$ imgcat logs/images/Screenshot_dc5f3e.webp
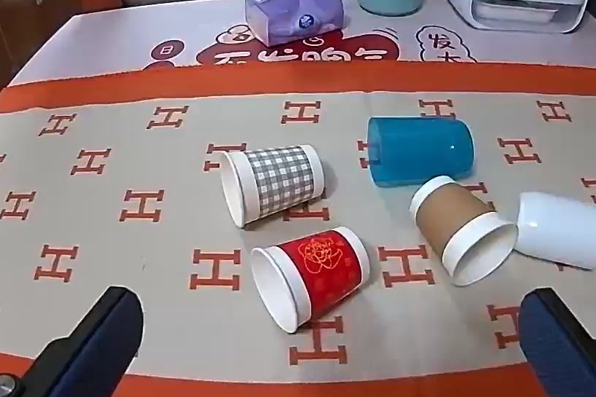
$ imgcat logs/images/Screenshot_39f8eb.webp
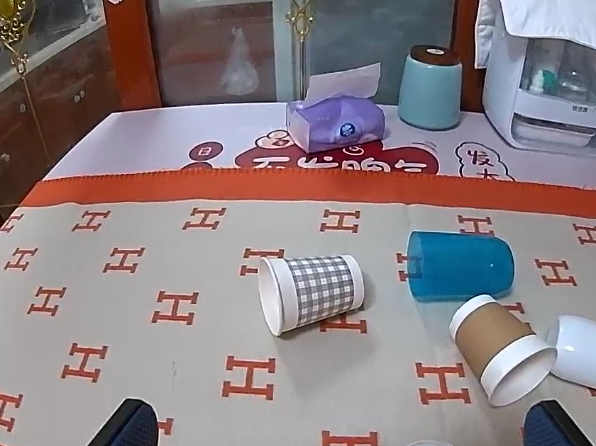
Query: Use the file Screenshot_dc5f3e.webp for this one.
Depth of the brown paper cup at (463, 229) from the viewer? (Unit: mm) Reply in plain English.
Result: Relative to the camera, the brown paper cup at (463, 229) sits at a depth of 349 millimeters.
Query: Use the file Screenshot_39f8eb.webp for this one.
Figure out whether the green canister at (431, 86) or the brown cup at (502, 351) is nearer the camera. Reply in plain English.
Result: Measured from the camera, the closer of the brown cup at (502, 351) and the green canister at (431, 86) is the brown cup.
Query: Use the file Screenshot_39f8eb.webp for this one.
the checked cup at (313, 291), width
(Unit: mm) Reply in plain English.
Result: Measured across, the checked cup at (313, 291) comes to 60 millimeters.
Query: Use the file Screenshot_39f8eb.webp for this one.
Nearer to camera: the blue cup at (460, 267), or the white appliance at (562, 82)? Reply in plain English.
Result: Of the blue cup at (460, 267) and the white appliance at (562, 82), nearest the camera position is the blue cup.
